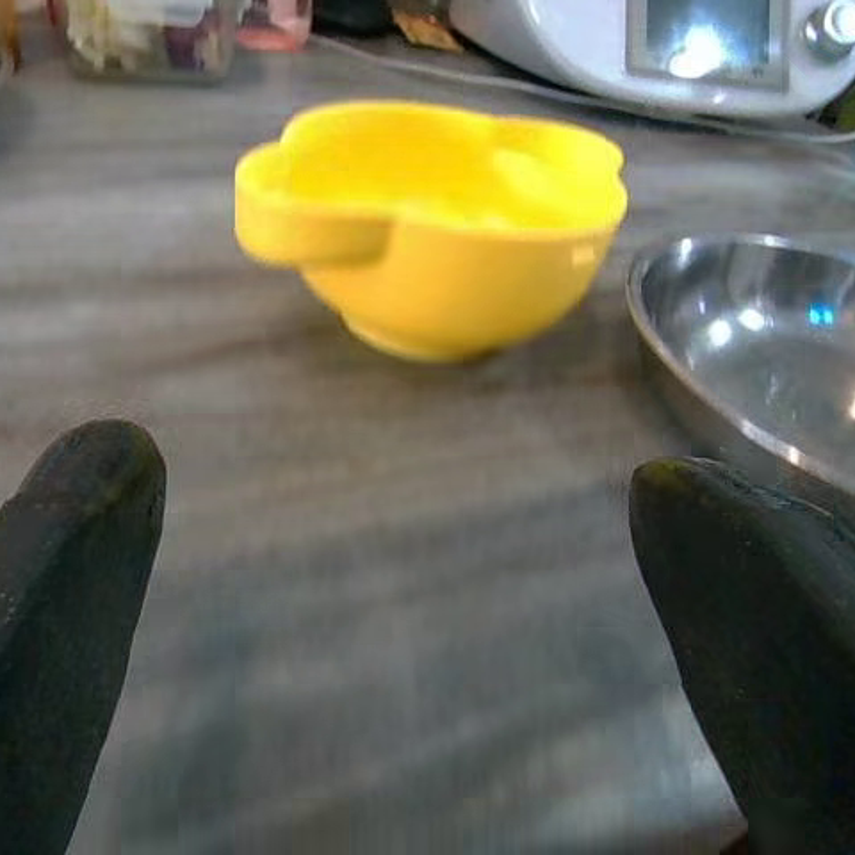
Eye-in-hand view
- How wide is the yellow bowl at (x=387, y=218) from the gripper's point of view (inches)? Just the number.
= 3.9
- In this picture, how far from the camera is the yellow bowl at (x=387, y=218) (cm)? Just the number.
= 18.2
